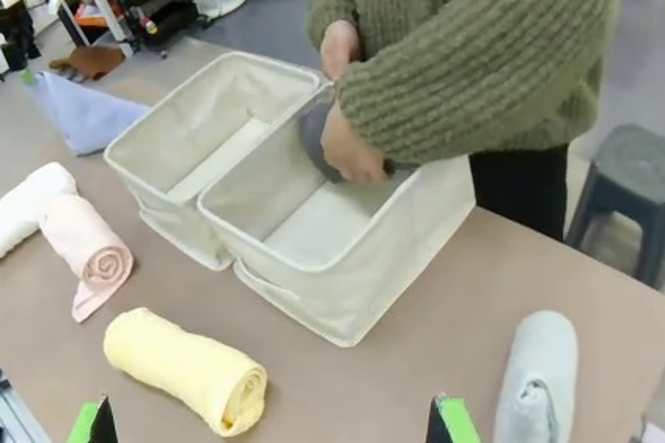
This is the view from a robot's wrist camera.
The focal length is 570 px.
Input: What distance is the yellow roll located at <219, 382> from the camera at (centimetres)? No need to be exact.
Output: About 58 centimetres.
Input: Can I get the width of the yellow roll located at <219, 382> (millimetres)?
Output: Around 75 millimetres across.
